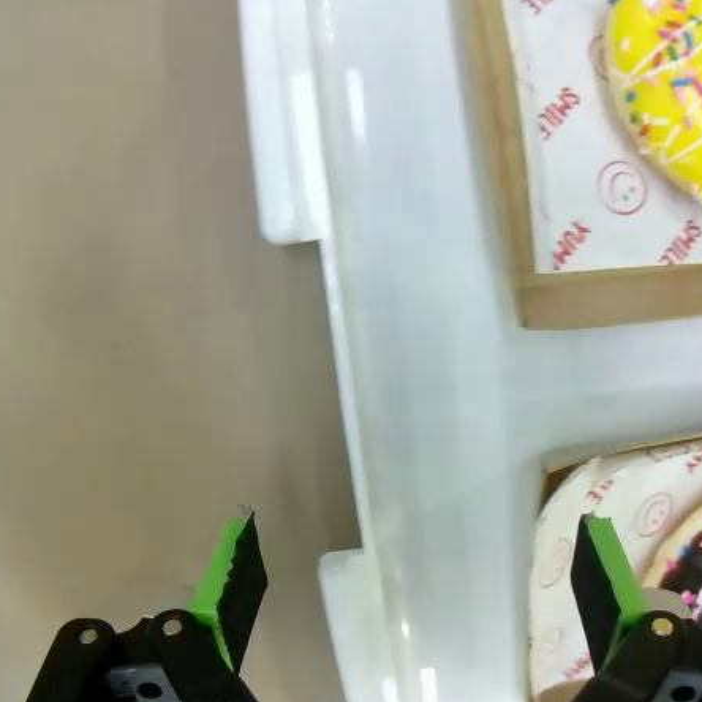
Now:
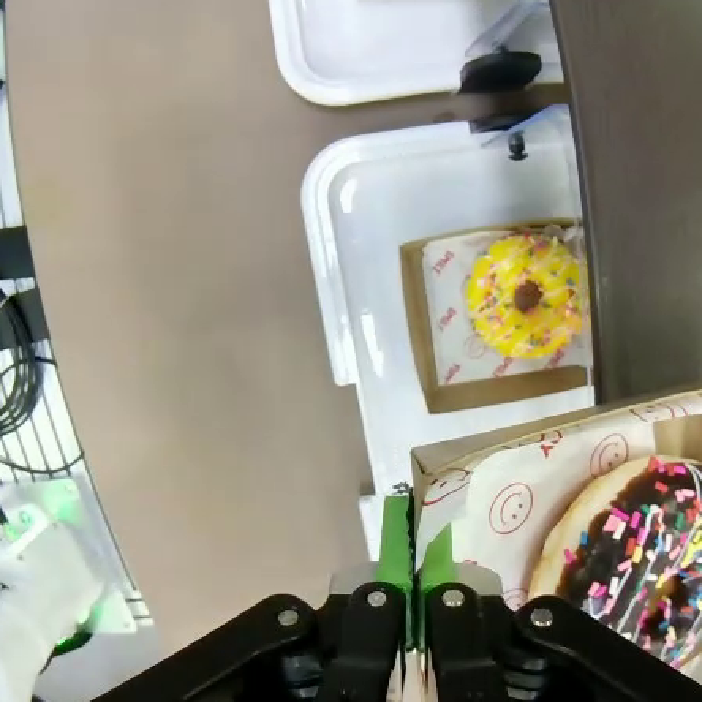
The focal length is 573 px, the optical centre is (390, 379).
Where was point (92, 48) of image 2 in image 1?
out of view
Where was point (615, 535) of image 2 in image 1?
moved
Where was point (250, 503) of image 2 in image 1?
[98, 548]
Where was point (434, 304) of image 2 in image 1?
[529, 76]
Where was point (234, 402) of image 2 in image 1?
[56, 315]
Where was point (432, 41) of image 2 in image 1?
out of view
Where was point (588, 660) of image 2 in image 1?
on the gripper
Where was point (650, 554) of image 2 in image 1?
moved
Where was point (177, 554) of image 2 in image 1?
out of view
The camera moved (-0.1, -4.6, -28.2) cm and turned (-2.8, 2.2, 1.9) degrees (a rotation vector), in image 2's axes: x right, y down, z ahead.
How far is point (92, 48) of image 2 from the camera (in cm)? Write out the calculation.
In image 1: out of view, so can't triangulate
Estimated depth ≈ 36.8 cm
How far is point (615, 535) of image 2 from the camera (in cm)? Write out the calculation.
In image 1: it moved, so can't triangulate
Estimated depth ≈ 15.4 cm
